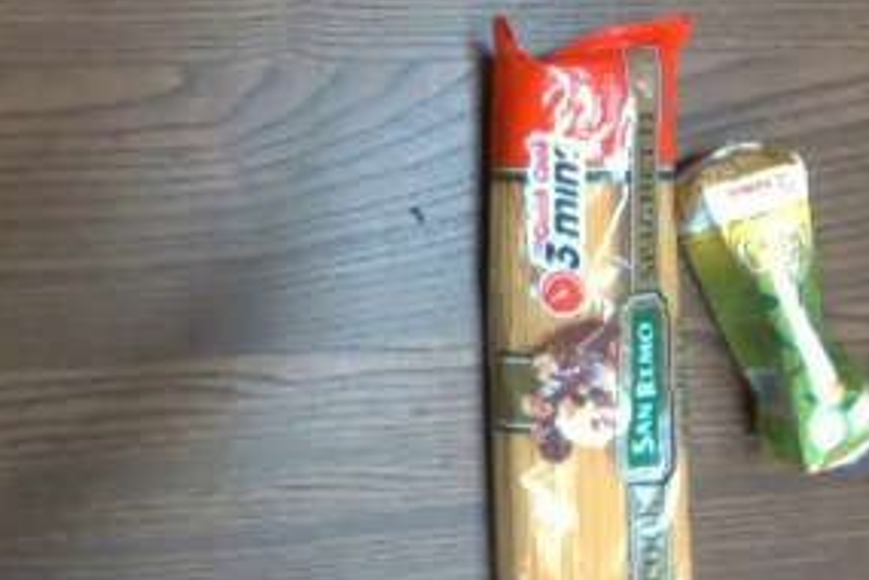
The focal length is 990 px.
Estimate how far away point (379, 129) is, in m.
0.43
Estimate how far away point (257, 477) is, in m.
0.41
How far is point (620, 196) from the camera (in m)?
0.41
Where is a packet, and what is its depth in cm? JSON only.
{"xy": [824, 407], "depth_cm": 39.8}
